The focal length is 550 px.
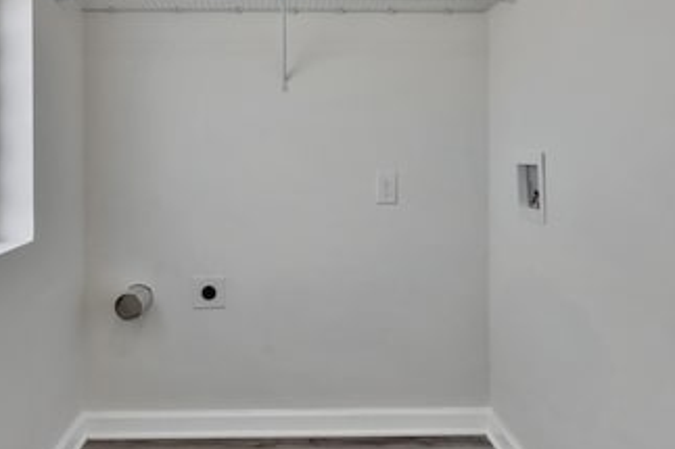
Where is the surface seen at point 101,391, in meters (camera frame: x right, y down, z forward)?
(-0.97, 0.66, 2.33)

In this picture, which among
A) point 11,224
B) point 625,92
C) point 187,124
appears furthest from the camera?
point 187,124

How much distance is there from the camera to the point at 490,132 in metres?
2.26

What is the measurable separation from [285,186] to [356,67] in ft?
1.85

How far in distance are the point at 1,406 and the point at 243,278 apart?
933 millimetres

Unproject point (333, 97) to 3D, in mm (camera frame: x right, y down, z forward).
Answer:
(-21, -525, 2192)

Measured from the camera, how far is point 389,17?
7.06ft

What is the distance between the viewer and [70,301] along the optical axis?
210cm

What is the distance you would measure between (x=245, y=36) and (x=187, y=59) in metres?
0.25

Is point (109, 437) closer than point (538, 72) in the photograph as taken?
No

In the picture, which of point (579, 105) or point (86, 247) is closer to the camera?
point (579, 105)

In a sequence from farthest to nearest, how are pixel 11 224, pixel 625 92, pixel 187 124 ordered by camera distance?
pixel 187 124
pixel 11 224
pixel 625 92

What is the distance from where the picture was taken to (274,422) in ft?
7.79

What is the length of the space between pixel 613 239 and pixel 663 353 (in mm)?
285

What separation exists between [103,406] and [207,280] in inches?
25.9

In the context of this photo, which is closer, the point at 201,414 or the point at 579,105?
the point at 579,105

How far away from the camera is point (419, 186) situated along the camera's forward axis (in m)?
2.28

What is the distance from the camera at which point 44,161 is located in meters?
1.80

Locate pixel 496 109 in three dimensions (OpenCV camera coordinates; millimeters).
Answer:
(623, -466, 2179)

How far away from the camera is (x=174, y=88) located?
2142mm

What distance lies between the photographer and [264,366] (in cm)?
236

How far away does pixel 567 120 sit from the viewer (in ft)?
5.35

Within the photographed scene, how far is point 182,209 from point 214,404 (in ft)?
2.62
